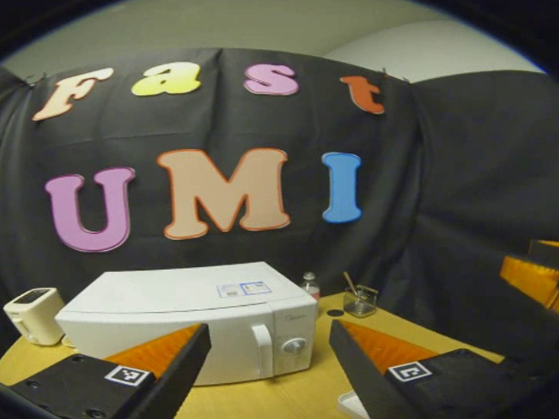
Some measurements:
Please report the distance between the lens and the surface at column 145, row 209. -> About 23.0 in from the camera.
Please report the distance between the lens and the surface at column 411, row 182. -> About 31.3 in from the camera.
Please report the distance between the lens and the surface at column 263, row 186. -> About 27.4 in from the camera.
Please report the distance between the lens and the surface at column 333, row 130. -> About 30.4 in from the camera.
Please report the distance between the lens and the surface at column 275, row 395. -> About 11.3 in from the camera.
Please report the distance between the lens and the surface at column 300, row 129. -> About 28.9 in from the camera.
